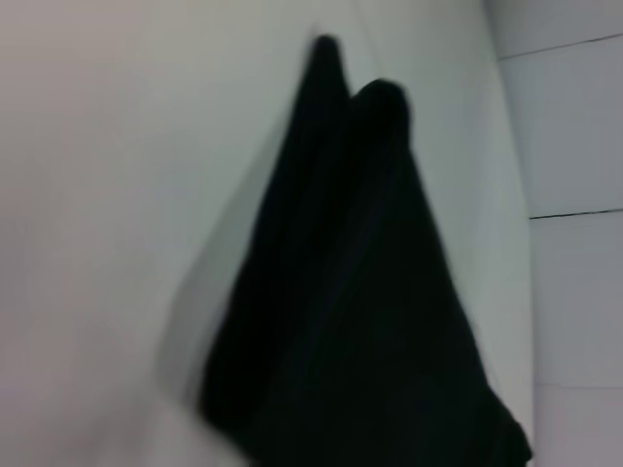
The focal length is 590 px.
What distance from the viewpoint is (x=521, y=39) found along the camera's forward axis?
972mm

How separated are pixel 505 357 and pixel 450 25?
436 mm

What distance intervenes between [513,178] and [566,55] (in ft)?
0.70

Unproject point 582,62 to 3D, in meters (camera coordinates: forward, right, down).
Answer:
(0.973, 0.451, -0.284)

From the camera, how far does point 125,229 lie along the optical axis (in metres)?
0.18

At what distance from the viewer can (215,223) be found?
22.6 centimetres

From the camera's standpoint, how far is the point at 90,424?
6.43 inches

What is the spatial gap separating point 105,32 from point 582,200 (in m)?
1.16

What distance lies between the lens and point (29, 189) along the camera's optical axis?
0.503ft

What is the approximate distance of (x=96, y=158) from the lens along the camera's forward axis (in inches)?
6.87

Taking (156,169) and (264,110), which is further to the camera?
(264,110)

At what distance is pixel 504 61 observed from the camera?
100.9 cm

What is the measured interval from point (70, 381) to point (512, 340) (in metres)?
0.81

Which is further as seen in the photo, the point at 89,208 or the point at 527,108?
the point at 527,108

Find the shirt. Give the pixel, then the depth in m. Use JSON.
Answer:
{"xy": [360, 311], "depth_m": 0.333}

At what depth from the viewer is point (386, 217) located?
0.39 m

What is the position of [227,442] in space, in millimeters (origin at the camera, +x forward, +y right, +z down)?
(219, -28, 75)

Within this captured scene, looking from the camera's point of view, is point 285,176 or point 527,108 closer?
point 285,176
